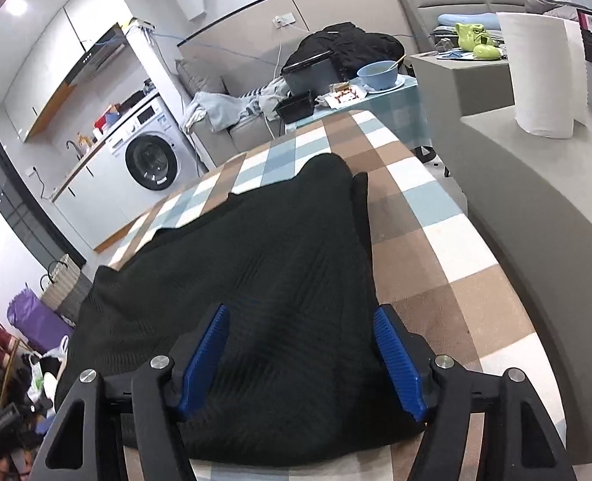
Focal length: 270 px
1. Could you tell me how far apart the surface at column 174, row 301 and the washing machine at column 150, row 160 really are?
It comes to 2.28m.
2. Camera distance of the washing machine at column 150, row 160?
Approximately 2.10m.
3. How far away does the worktop at column 432, row 247 sit from the point where this was shot?
Approximately 0.22m.
